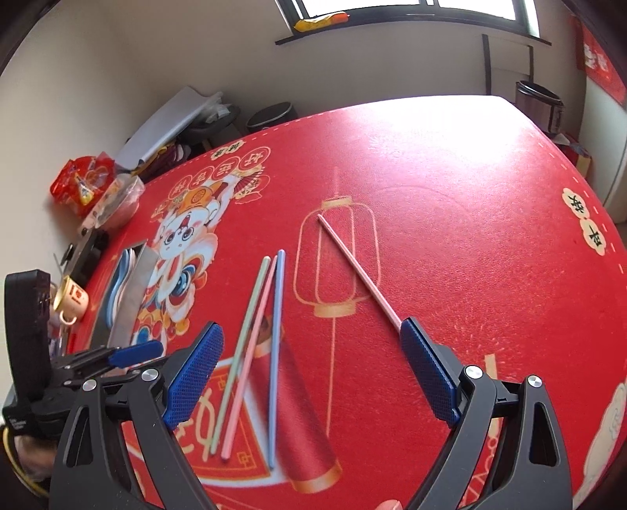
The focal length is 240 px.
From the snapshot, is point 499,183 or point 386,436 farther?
point 499,183

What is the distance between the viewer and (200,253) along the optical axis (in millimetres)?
334

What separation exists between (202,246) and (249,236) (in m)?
0.088

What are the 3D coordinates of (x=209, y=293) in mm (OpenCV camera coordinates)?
(-124, 41, 283)

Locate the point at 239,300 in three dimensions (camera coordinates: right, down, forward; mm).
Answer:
(-78, 44, 262)

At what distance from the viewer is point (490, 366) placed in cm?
14.0

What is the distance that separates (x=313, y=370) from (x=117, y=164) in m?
1.151

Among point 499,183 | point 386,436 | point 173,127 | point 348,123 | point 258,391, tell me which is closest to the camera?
point 386,436

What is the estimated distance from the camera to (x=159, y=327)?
28.2 centimetres

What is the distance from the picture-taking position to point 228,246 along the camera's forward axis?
0.320 metres

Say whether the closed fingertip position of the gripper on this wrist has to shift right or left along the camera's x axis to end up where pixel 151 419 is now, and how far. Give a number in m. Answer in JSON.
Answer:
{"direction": "left", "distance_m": 0.047}

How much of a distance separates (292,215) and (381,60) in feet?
3.540

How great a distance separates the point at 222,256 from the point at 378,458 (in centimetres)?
29.3

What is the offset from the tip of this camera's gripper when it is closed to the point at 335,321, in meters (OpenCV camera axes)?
(0.022, 0.018, 0.084)

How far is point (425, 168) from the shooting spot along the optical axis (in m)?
0.281

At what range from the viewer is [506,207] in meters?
0.207

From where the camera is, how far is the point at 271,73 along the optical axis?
918 millimetres

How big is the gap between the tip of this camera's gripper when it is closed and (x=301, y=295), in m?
0.111

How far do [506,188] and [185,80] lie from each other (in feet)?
4.789

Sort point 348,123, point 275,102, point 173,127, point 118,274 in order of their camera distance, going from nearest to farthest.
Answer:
point 118,274 → point 348,123 → point 173,127 → point 275,102

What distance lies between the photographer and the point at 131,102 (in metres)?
0.802

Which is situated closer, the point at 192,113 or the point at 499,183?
the point at 499,183

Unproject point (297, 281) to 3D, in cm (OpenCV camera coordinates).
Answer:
(-1.2, 2.2, 25.0)

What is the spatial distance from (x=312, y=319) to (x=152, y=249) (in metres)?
0.363

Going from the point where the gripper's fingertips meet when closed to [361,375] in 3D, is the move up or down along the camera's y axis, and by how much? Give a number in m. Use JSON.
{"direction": "down", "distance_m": 0.057}

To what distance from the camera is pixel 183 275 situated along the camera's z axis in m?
0.322
